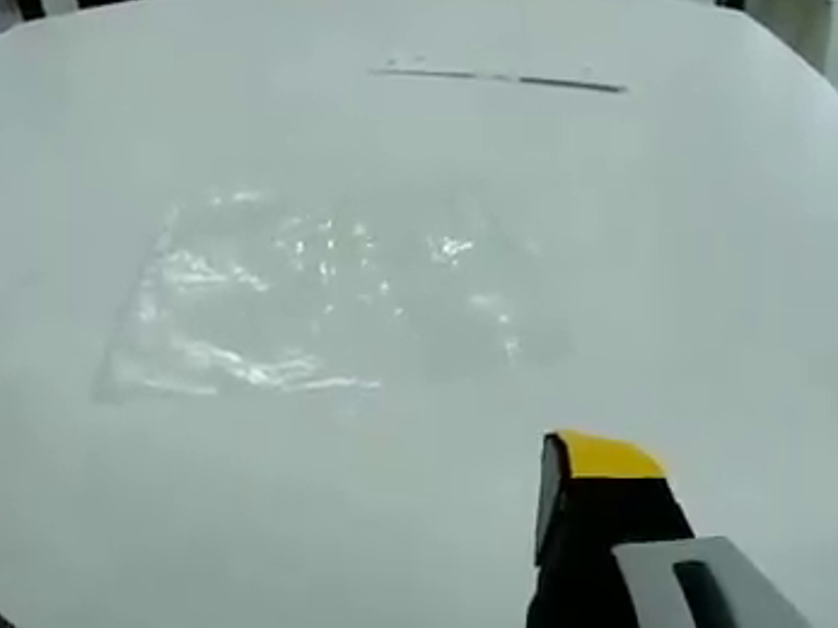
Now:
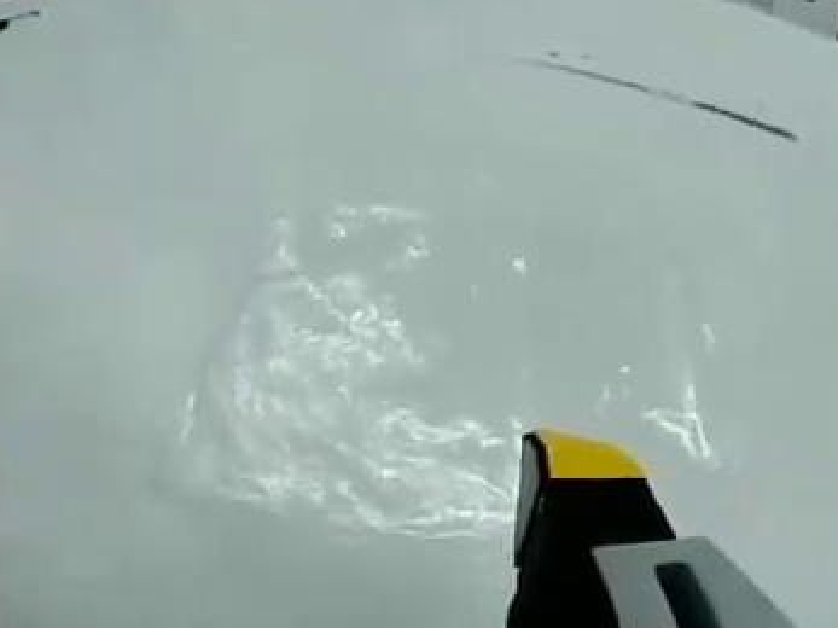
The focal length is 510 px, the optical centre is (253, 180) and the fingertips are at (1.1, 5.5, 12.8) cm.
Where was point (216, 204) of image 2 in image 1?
[127, 216]
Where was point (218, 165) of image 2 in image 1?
[124, 186]
